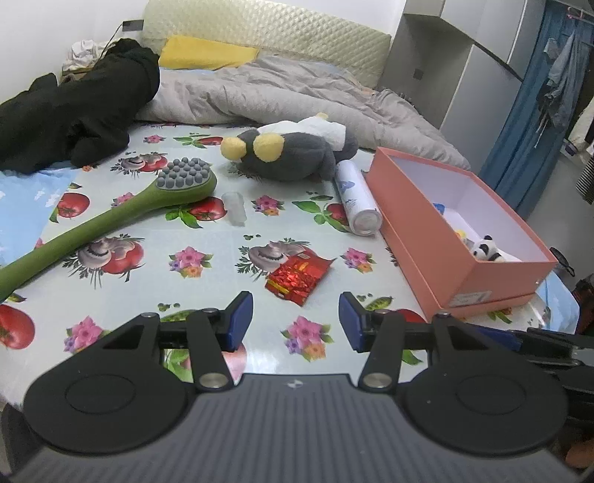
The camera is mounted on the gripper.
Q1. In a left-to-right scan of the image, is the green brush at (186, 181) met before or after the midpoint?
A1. before

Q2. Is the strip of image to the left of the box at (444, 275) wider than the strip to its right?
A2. yes

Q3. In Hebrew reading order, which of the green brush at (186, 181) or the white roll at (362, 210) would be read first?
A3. the white roll

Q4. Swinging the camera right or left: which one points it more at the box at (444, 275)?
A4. right

